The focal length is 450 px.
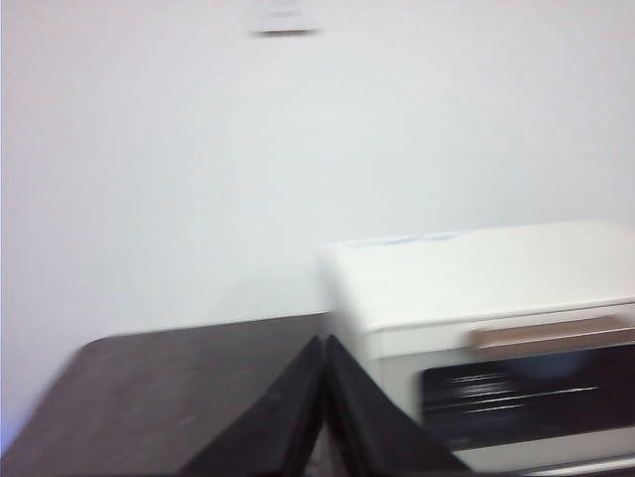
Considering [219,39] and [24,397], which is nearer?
[219,39]

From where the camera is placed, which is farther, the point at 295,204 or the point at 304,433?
the point at 295,204

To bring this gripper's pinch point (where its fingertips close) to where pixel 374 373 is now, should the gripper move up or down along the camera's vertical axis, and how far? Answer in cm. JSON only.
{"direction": "down", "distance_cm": 7.9}

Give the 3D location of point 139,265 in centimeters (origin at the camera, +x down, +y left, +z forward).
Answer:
(4.4, 30.5, 74.4)

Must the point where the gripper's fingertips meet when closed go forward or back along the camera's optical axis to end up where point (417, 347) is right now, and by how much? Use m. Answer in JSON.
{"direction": "forward", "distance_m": 0.237}

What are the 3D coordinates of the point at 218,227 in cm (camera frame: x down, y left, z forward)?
(-2.0, 17.5, 74.2)

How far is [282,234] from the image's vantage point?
75.9 centimetres

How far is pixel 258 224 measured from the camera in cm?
74.9

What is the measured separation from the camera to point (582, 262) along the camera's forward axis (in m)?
0.444

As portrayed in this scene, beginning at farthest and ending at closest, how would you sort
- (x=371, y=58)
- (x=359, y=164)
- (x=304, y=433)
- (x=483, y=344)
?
(x=359, y=164) > (x=371, y=58) > (x=483, y=344) > (x=304, y=433)

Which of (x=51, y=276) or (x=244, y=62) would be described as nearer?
(x=244, y=62)

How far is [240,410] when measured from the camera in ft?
1.894

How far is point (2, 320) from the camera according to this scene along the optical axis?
2.431 feet

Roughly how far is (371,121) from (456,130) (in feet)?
0.472

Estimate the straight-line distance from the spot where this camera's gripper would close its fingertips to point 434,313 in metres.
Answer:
0.255

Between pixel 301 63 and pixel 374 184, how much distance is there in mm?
223

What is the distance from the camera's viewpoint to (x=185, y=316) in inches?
30.78

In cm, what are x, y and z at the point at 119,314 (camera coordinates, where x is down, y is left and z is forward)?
(12.7, 34.7, 76.5)

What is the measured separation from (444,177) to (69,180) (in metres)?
0.596

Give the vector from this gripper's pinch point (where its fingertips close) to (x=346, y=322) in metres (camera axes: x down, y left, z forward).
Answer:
(0.051, -0.020, 0.312)

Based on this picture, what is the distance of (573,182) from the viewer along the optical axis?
2.612ft

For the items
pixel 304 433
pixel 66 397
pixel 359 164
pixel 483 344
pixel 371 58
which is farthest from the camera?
pixel 359 164

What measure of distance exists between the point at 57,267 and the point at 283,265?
36.1 cm

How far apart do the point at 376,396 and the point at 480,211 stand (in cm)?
74.6

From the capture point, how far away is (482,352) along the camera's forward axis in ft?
1.128

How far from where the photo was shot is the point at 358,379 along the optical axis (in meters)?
0.104

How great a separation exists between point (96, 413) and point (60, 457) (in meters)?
0.075
